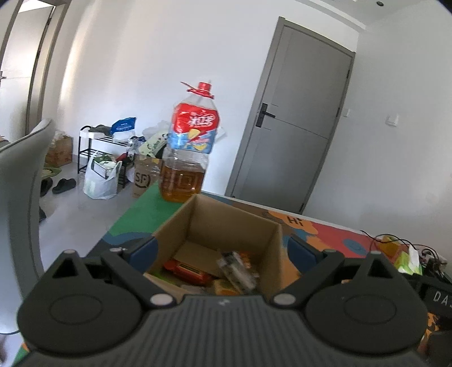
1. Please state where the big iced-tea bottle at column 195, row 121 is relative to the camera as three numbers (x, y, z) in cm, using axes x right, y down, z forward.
(-6.0, -14.4, 43.8)
